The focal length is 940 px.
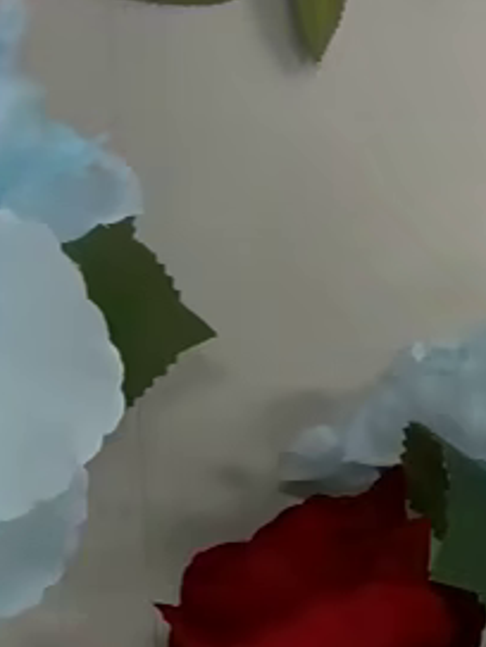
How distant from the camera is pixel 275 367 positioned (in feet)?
0.941

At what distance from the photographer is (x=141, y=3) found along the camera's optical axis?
0.980ft

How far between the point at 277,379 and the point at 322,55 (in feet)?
0.360

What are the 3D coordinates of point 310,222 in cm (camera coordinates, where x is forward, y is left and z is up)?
(30.4, -2.2, 3.1)

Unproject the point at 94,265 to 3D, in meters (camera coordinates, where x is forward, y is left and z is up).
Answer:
(0.236, 0.036, 0.013)

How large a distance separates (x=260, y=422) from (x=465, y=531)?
0.350 ft

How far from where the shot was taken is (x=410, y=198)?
32.1 cm

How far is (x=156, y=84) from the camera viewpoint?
11.60 inches

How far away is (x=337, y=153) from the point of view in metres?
0.314

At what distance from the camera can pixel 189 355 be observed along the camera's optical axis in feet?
0.912

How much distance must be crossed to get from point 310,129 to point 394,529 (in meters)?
0.142

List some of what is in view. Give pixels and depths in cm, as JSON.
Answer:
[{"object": "rose", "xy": [318, 619], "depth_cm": 19.8}]

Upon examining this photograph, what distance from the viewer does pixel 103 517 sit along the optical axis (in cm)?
25.6

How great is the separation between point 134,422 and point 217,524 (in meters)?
0.038

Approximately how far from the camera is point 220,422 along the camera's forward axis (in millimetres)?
276
